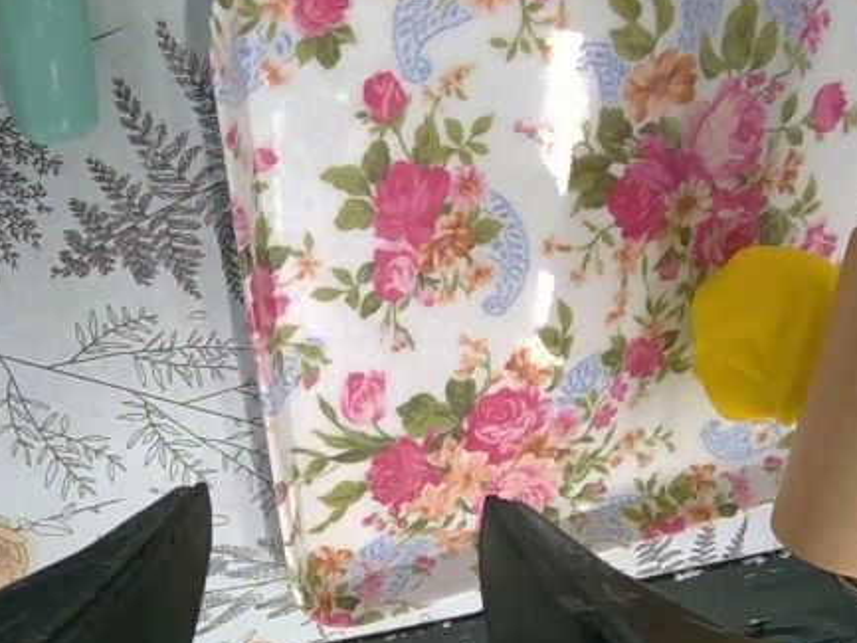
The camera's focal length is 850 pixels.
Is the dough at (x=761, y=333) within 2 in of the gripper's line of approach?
no
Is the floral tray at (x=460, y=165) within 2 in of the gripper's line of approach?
yes
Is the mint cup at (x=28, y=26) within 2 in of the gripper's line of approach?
no
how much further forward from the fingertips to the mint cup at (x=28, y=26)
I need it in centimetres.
roughly 9.8 cm
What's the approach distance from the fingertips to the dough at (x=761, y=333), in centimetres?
roughly 11.0 cm
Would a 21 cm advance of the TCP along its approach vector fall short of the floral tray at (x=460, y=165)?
no
